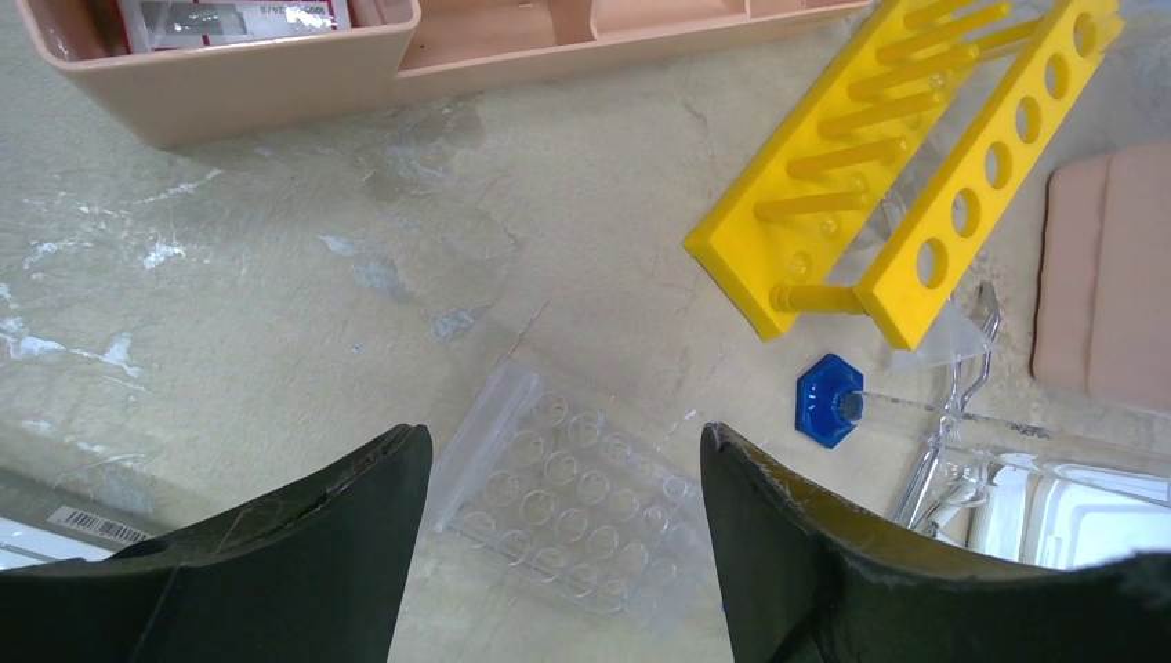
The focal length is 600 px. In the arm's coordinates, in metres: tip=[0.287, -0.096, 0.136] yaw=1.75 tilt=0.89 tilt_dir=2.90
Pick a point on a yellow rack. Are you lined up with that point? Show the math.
Yellow rack: at (769, 241)
Going straight down, the gripper lands at: (447, 382)
Offset right in the image ~ 0.165 m
Offset up in the image ~ 0.070 m
Image right, in the arm's axes = (cos(yaw), sin(yaw)) = (cos(1.75), sin(1.75)) = (-0.178, 0.984)
Image up, in the arm's axes = (-sin(yaw), cos(yaw)) = (-0.984, -0.178)
Move = offset right * image right + offset up * image up = 0.165 * (-0.178, 0.984) + 0.070 * (-0.984, -0.178) = (-0.098, 0.150) m
Target = tip + move = (0.287, -0.096) + (-0.098, 0.150) = (0.189, 0.054) m
Length of the move = sqrt((-0.098)**2 + 0.150**2) = 0.179 m
Lined up (within 0.02 m)? 0.179 >= 0.02, so no
